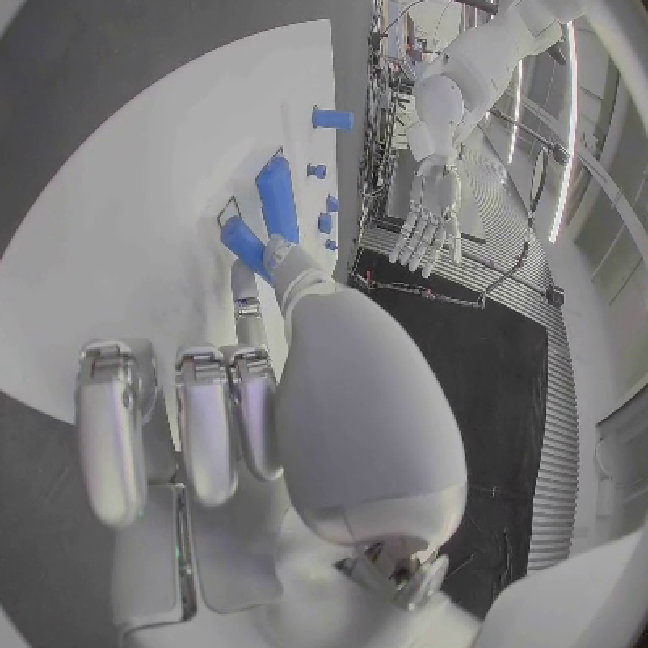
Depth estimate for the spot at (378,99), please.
535 mm
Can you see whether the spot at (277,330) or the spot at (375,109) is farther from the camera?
The spot at (375,109)
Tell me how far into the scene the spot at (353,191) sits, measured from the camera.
544 mm
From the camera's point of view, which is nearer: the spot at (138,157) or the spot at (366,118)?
The spot at (138,157)
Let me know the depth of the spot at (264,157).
148 mm
